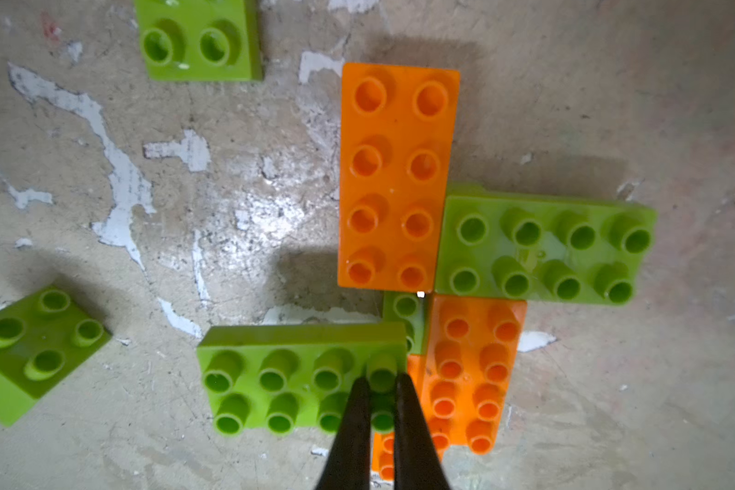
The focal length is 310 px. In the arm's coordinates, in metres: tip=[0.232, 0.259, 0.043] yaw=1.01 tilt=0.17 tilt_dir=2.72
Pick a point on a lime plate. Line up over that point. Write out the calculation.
Lime plate: at (301, 378)
Where the gripper would land: (379, 394)
Gap right in the image: about -0.025 m
Gap up in the image: about 0.003 m
Image right, in the arm's axes = (cos(yaw), sin(yaw)) = (cos(1.01), sin(1.01)) = (0.532, 0.847)
Image up, in the arm's axes = (-sin(yaw), cos(yaw)) = (-0.847, 0.532)
Move = gap right * image right + gap up * image up = -0.025 * (0.532, 0.847) + 0.003 * (-0.847, 0.532) = (-0.016, -0.020) m
New position = tip + move = (0.232, 0.259) + (-0.016, -0.020) = (0.216, 0.239) m
Distance to move = sqrt((-0.016)^2 + (-0.020)^2) = 0.026 m
Lined up before moving (within 0.02 m)? 0.026 >= 0.02, so no
